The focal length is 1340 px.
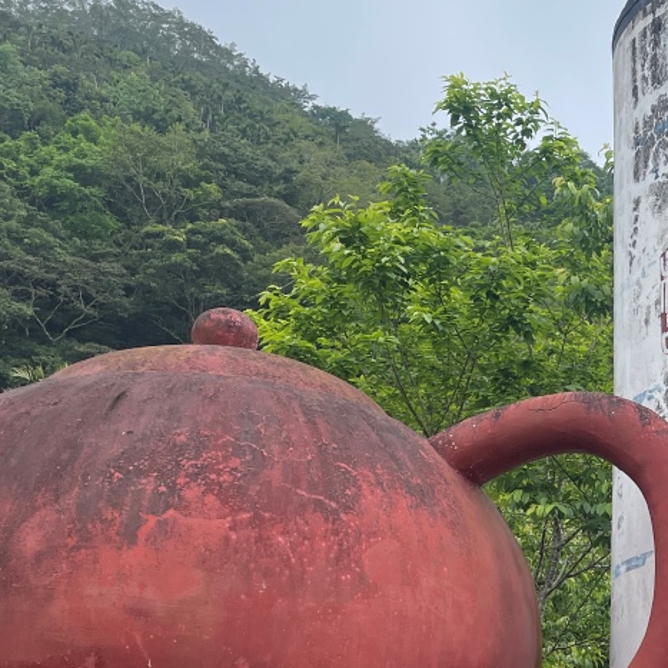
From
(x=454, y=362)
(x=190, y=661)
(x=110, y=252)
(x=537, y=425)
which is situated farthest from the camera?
(x=110, y=252)

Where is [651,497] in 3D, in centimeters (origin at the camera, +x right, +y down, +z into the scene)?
(93, 48, 386)

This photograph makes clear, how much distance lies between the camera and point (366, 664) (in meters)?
3.45

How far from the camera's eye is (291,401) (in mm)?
4004

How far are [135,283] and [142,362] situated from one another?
34300 mm

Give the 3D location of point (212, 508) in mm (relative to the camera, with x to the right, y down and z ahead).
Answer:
(-317, 457, 3533)

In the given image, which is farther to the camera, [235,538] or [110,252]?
[110,252]

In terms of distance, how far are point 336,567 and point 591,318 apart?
7.09m

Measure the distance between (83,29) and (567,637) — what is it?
189 ft

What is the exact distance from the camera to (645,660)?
11.9 ft

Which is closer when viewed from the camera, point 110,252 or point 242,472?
point 242,472

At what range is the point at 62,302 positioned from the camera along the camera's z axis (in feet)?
126

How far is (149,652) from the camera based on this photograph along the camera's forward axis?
3.36m

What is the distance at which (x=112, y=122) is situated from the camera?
4488 centimetres

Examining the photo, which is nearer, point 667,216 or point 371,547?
point 371,547

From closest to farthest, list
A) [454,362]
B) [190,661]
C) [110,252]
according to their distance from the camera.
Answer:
[190,661], [454,362], [110,252]

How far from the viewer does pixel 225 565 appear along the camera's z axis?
11.3ft

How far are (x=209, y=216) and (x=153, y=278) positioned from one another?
3.01 m

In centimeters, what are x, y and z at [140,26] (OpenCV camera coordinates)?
(-913, -1466, 6780)

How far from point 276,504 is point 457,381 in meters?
7.01

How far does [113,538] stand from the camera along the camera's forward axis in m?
3.48

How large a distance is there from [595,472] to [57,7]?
2421 inches

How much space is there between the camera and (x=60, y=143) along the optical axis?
43.0m
